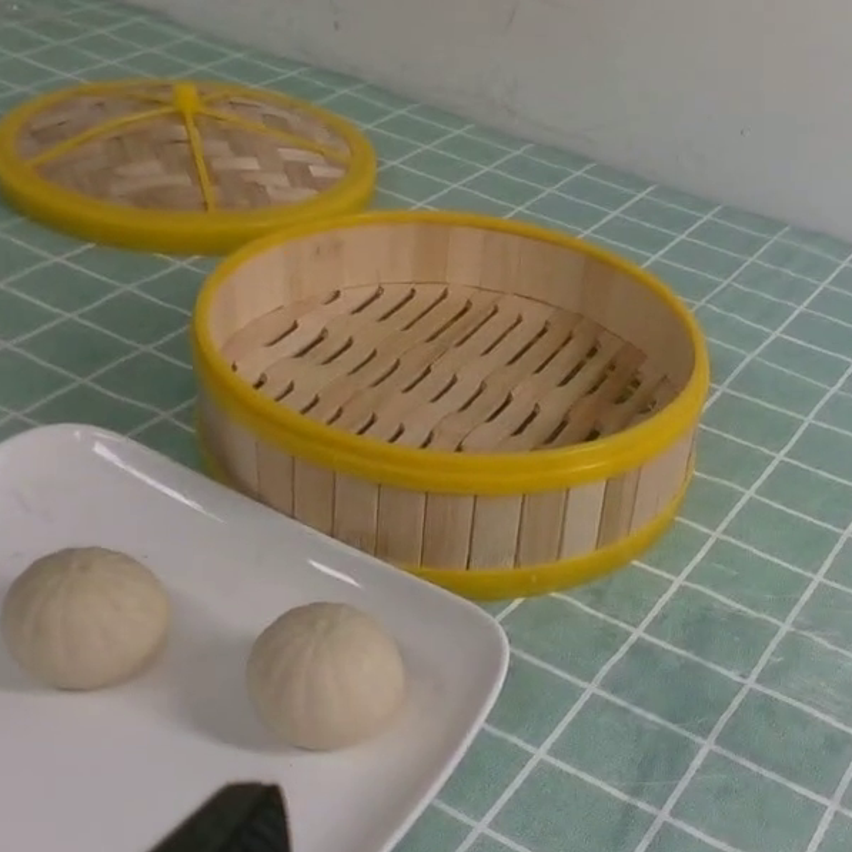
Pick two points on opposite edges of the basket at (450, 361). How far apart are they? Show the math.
Actual span ≈ 22.7 cm
Edges: (202, 288), (685, 485)
Span in the image = sqrt((685 - 202)^2 + (485 - 288)^2) = 522 px
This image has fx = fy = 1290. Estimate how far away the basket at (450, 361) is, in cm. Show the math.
Distance = focal length * actual span / span in the image = 1290 * 22.7 / 522 = 56.1 cm
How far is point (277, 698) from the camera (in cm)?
42.6
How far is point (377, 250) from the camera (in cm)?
66.0
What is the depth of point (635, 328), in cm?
64.1
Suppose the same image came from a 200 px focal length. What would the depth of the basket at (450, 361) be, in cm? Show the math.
Distance = focal length * actual span / span in the image = 200 * 22.7 / 522 = 8.7 cm
